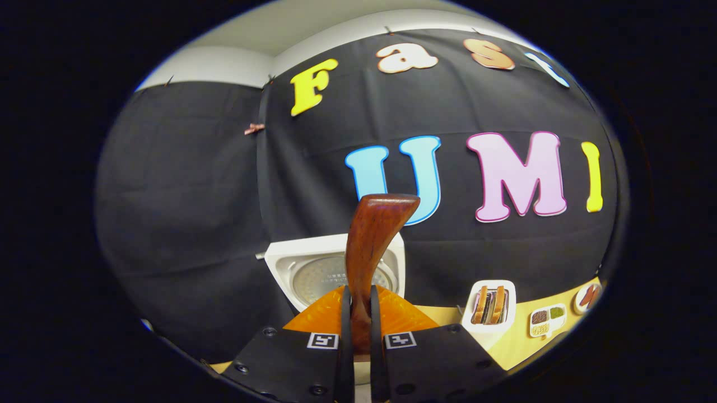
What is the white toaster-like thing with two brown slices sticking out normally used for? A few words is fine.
toasting bread

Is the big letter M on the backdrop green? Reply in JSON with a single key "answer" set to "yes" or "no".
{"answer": "no"}

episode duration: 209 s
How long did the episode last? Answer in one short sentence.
The episode lasted 209 s.

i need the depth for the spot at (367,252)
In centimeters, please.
roughly 9.0 centimetres

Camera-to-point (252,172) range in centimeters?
roughly 69.9 centimetres

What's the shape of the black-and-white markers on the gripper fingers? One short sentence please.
The markers are square.

